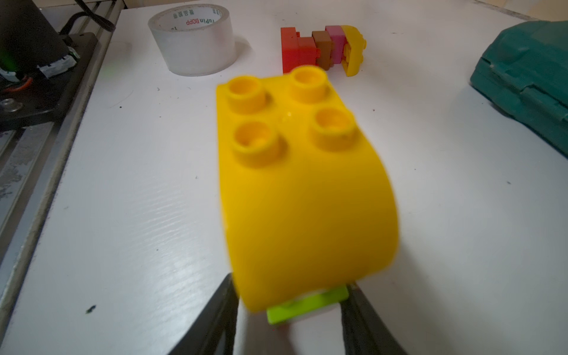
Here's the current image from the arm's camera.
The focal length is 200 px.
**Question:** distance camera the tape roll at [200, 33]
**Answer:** roughly 22.9 centimetres

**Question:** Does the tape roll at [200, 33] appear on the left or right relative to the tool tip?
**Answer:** left

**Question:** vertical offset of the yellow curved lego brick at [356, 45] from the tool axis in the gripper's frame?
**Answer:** 10.9 centimetres up

